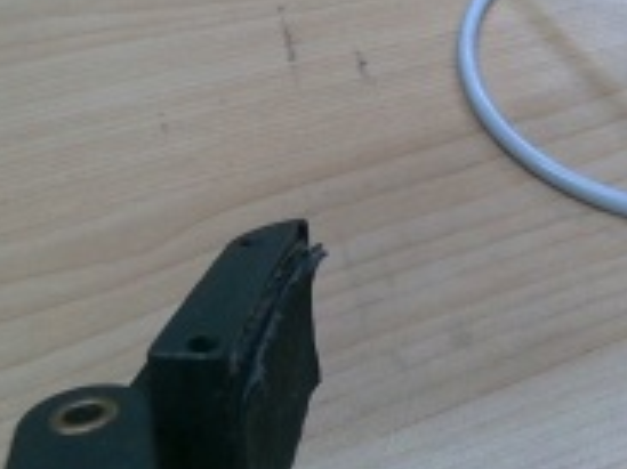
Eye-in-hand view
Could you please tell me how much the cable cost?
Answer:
Sorry, the photo can't show that.
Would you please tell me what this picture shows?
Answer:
It shows a dark gripper part with a ragged edge over a light wooden surface, with a curved pale grey cable at the upper right.
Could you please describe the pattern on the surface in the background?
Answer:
It has a light wood grain with soft streaks and a few small dark marks.
Looking at this photo, is the counter located at 46,80 or the spot at 573,251 farther from where the picture was taken?
Answer:
counter located at 46,80
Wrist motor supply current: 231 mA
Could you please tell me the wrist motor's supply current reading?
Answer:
The wrist motor's supply current reads 231 mA.
